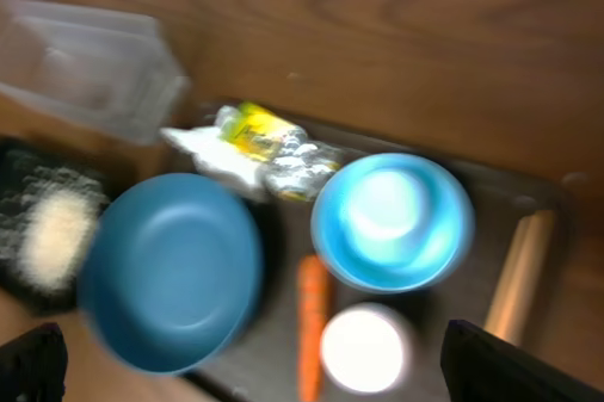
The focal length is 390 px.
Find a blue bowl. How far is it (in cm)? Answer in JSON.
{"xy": [170, 276], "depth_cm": 43.4}
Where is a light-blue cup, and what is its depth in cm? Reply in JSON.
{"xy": [393, 215], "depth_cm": 28.7}
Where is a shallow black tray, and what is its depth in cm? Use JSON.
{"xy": [246, 377], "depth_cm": 37.5}
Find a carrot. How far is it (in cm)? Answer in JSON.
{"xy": [313, 273], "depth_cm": 35.5}
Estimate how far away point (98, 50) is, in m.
0.570
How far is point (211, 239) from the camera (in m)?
0.428
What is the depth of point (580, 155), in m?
0.334
